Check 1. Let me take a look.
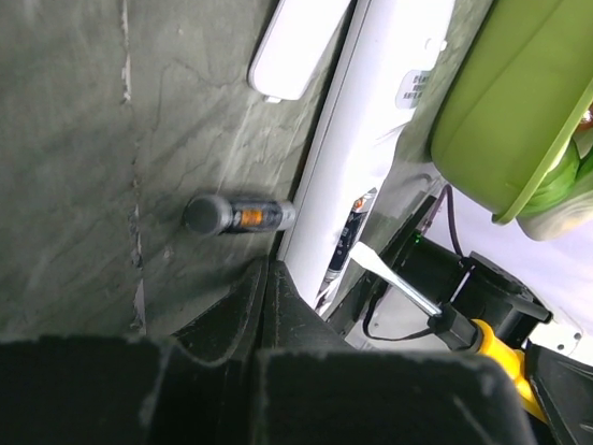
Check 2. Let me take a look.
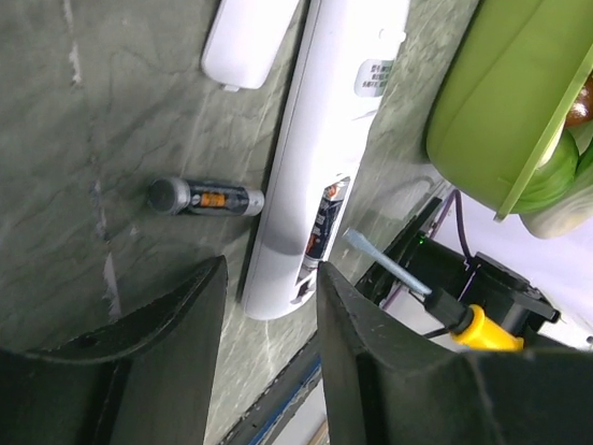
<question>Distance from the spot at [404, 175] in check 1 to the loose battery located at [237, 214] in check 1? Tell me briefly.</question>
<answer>Close to 238 mm.</answer>
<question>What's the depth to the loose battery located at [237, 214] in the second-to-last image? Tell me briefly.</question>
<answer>I'd estimate 99 mm.</answer>
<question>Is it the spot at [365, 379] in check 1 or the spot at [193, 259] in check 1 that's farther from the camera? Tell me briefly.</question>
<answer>It's the spot at [193, 259] in check 1.</answer>
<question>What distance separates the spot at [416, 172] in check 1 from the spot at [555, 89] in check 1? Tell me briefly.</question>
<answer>My estimate is 123 mm.</answer>
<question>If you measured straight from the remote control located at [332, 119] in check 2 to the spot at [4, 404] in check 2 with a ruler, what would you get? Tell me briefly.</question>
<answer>Estimated: 113 mm.</answer>
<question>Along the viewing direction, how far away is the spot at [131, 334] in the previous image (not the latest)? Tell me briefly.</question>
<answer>It's about 102 mm away.</answer>
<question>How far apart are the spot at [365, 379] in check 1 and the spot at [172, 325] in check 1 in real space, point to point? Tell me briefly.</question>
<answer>About 96 mm.</answer>
